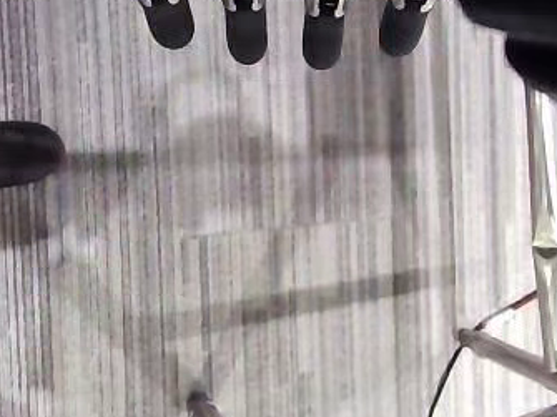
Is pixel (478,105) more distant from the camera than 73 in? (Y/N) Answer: N
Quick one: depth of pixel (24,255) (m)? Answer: 0.558
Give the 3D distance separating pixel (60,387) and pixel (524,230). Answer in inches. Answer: 26.9
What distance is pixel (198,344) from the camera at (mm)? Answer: 624
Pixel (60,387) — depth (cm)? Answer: 57.8
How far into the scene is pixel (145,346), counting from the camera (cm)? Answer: 60.3
